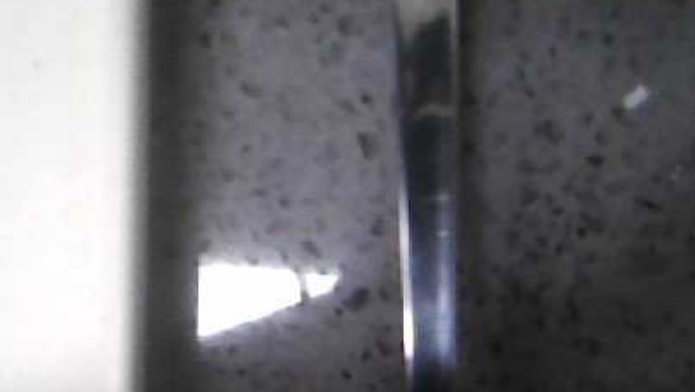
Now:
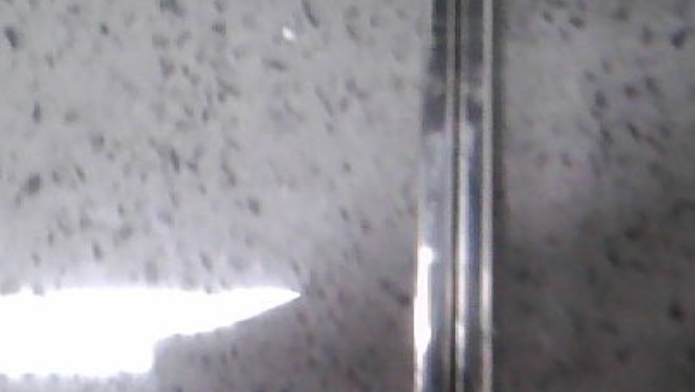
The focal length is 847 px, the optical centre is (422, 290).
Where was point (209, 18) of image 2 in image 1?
[586, 144]
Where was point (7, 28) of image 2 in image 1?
[364, 131]
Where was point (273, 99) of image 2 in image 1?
[638, 237]
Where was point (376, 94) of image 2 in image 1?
out of view
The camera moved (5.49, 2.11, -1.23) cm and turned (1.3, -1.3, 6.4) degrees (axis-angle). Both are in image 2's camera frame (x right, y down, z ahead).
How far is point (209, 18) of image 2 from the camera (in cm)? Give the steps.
Match in image 1: (586, 144)
Lens distortion: small
Corrected for the turn = (586, 144) rotated by (-1.3, 1.3, -6.4) degrees = (589, 145)
Shift in x = 589 - 209 = 380 px
Pixels from centre = 589 - 422 = 167 px
Depth = (focal length × move right - pixels from centre × move ahead) / shift = (847 × 5.49 - 167 × (-1.23)) / 380 = (4650.03 - (-205.41)) / 380 = 4855.44 / 380 = 12.8 cm
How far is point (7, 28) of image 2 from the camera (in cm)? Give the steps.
Match in image 1: (364, 131)
Lens distortion: small
Corrected for the turn = (364, 131) rotated by (-1.3, 1.3, -6.4) degrees = (367, 157)
Shift in x = 367 - 7 = 360 px
Pixels from centre = 367 - 422 = -55 px
Depth = (focal length × move right - pixels from centre × move ahead) / shift = (847 × 5.49 - (-55) × (-1.23)) / 360 = (4650.03 - 67.65) / 360 = 4582.38 / 360 = 12.7 cm
